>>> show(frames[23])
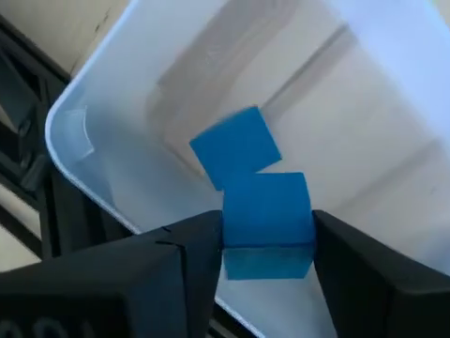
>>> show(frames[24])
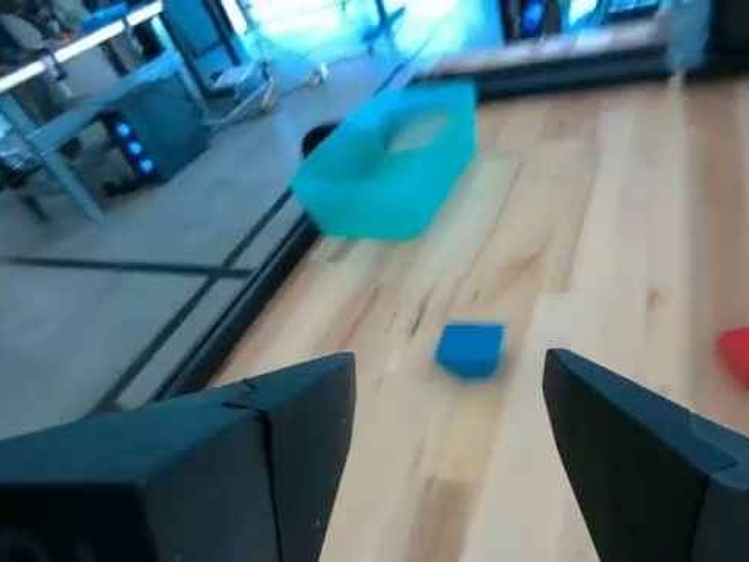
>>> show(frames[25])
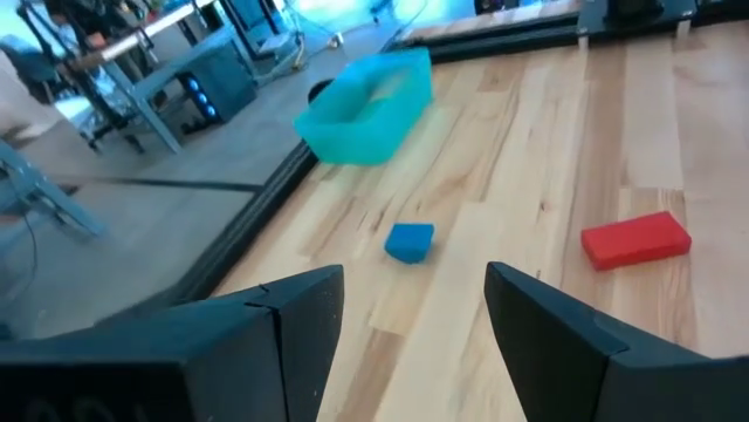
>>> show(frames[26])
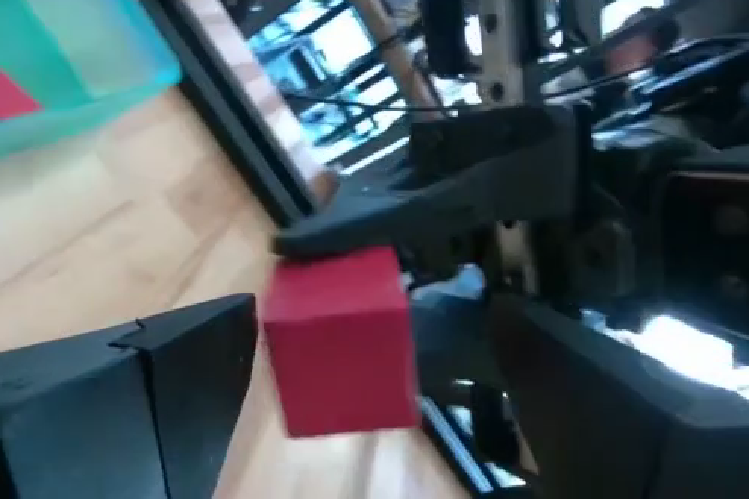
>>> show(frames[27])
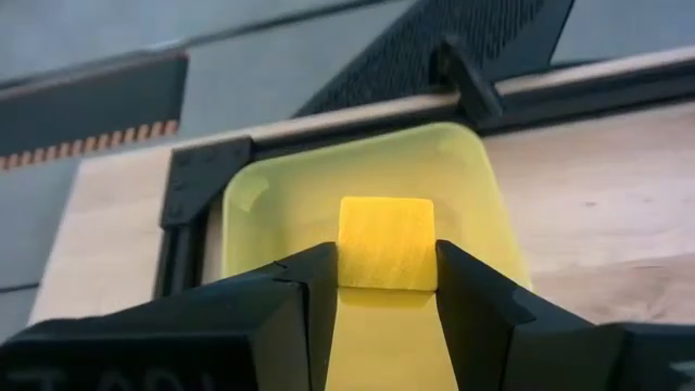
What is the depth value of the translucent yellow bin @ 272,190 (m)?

Around 0.196 meters.

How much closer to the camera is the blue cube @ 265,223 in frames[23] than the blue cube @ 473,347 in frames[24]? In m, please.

0.211 meters.

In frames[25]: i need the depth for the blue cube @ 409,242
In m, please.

Around 0.332 meters.

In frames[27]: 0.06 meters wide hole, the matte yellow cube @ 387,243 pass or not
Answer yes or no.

Yes.

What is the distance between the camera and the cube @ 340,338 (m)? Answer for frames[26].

Around 0.095 meters.

